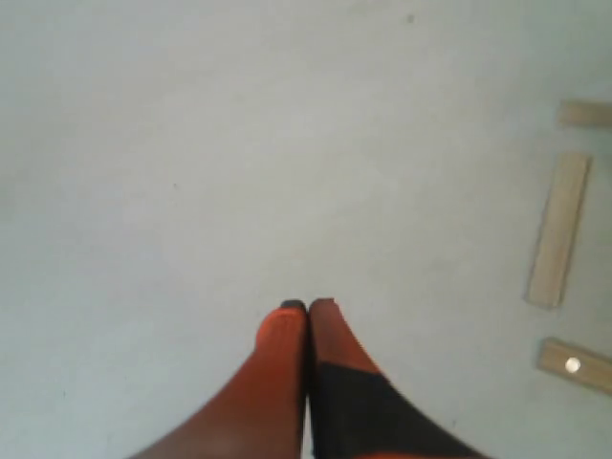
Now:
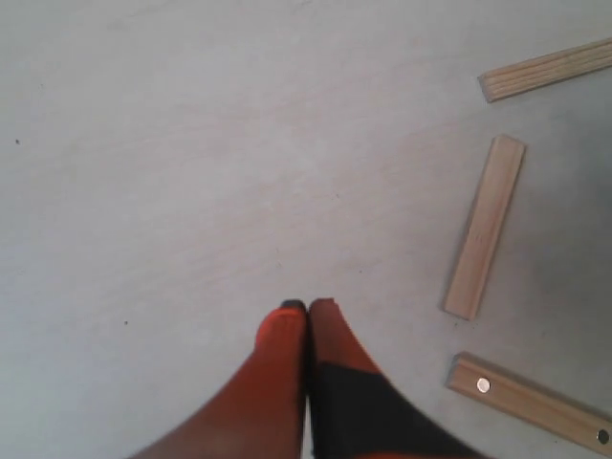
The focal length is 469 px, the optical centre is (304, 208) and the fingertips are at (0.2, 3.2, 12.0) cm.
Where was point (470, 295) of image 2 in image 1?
[552, 287]
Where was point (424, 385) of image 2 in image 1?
[516, 366]
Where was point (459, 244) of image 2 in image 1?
[537, 244]
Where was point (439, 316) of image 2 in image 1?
[524, 305]
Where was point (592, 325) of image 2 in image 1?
out of view
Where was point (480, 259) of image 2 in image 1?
[558, 255]
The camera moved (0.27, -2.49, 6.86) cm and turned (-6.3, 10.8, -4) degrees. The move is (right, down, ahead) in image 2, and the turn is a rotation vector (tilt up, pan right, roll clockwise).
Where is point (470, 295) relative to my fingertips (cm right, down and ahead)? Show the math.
Same point in image 1: (552, 287)
Lens distortion: small
Corrected for the turn = (552, 287) rotated by (6.3, -10.8, 4) degrees = (442, 243)
Shift in y = 243 − 295 = -52 px
Pixels from centre = 243 − 208 = 35 px
Depth = (focal length × move down − pixels from centre × move ahead) / shift = (469 × (-2.49) − 35 × 6.86) / (-52) = (-1167.81 − 240.1) / (-52) = -1407.91 / (-52) = 27.1 cm
Right of the camera = (x − centre x) × depth / focal length = (470 − 304) × 27.1 / 469 = 9.6 cm
Down from the camera = (y − centre y) × depth / focal length = (295 − 208) × 27.1 / 469 = 5.0 cm
From the fingertips = (right, down, depth) − fingertips = (9.6, 5.0, 27.1) − (0.2, 3.2, 12.0) = (9.4, 1.8, 15.1) cm
If I closed now, would that point be between the fingertips? no
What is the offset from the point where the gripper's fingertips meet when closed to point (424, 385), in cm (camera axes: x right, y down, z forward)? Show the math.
Same point in image 1: (516, 366)
Lens distortion: small
Corrected for the turn = (516, 366) rotated by (6.3, -10.8, 4) degrees = (404, 313)
Shift in y = 313 − 385 = -72 px
Pixels from centre = 313 − 208 = 105 px
Depth = (focal length × move down − pixels from centre × move ahead) / shift = (469 × (-2.49) − 105 × 6.86) / (-72) = (-1167.81 − 720.3) / (-72) = -1888.11 / (-72) = 26.2 cm
Right of the camera = (x − centre x) × depth / focal length = (424 − 304) × 26.2 / 469 = 6.7 cm
Down from the camera = (y − centre y) × depth / focal length = (385 − 208) × 26.2 / 469 = 9.9 cm
From the fingertips = (right, down, depth) − fingertips = (6.7, 9.9, 26.2) − (0.2, 3.2, 12.0) = (6.5, 6.7, 14.2) cm
If I closed now, would that point be between the fingertips? no
